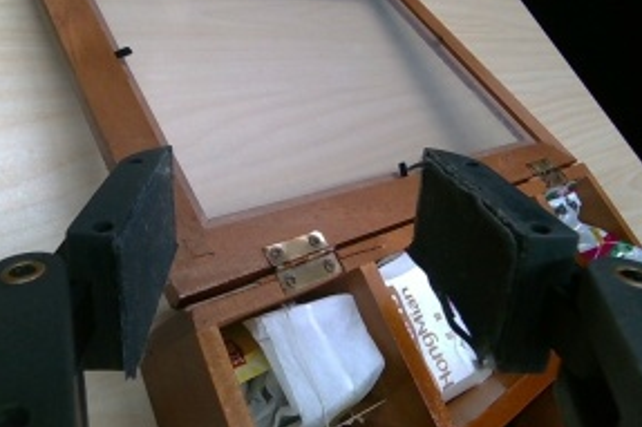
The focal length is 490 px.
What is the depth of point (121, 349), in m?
0.073
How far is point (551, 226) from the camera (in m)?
0.073
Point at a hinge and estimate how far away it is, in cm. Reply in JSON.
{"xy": [303, 262], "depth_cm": 15.0}
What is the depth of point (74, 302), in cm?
6.8
